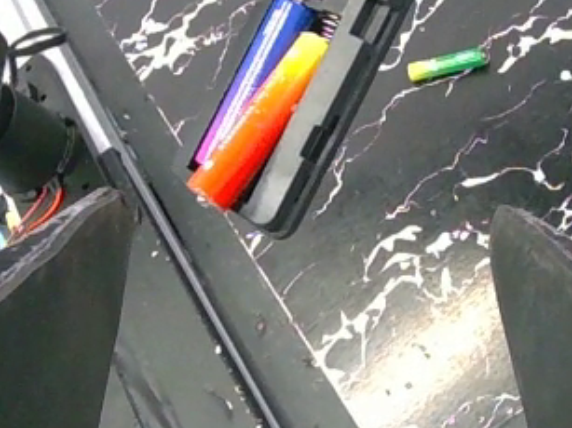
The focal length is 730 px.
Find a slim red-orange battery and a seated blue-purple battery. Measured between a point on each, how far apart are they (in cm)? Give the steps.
Slim red-orange battery: pixel (224, 175), depth ~ 15.5 cm
Seated blue-purple battery: pixel (287, 17), depth ~ 16.4 cm
Difference in the image plane ~ 3.7 cm
Depth difference = 16.4 - 15.5 = 0.9 cm
Total distance = sqrt(difference in the image plane**2 + depth difference**2) = sqrt(3.7**2 + 0.9**2) = 3.8 cm
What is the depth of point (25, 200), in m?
0.503
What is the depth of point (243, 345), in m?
0.407
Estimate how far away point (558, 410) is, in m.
0.110
